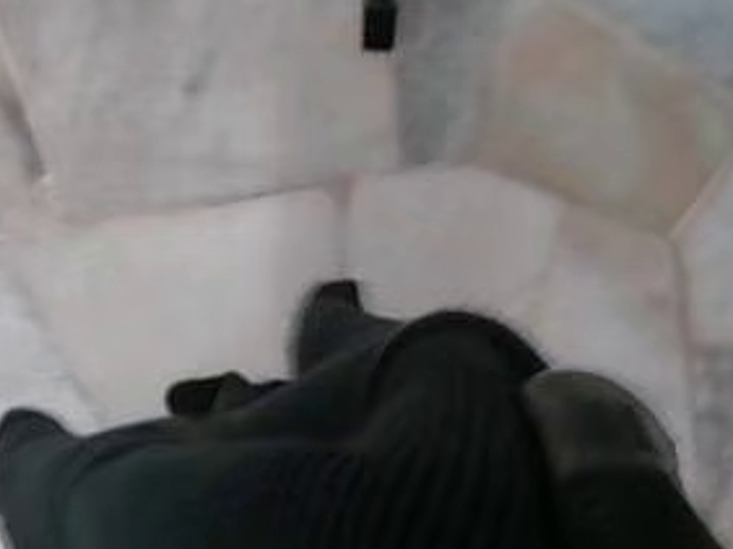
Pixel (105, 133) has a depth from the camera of 69.4 cm.
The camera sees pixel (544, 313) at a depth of 69.3 cm.
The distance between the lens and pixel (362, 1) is 72.7 cm.
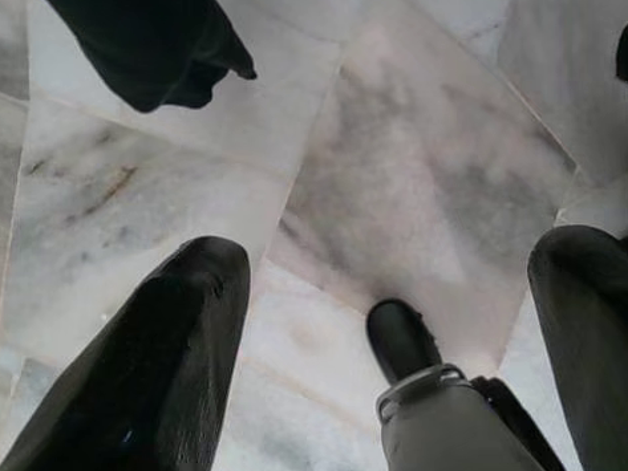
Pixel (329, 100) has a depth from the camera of 64.4 cm.
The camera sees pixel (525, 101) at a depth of 62.2 cm.
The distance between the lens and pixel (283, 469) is 65.4 cm.
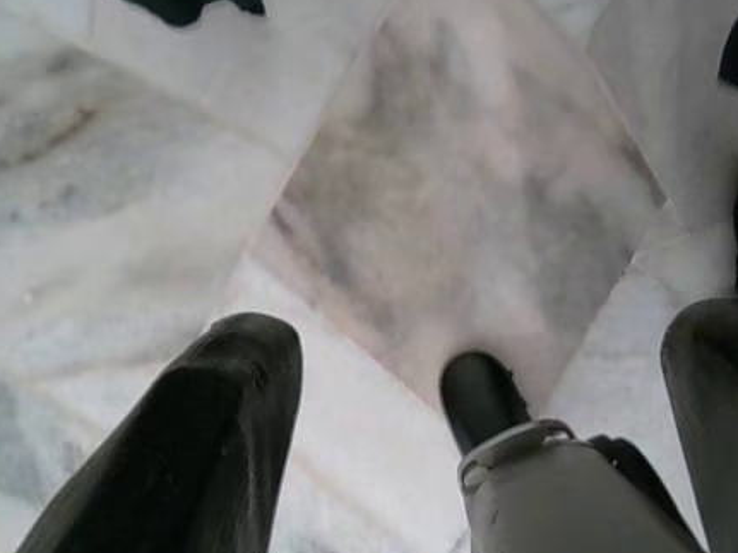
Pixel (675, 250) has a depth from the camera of 60.7 cm.
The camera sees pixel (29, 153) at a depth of 67.9 cm.
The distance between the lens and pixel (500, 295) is 62.2 cm.
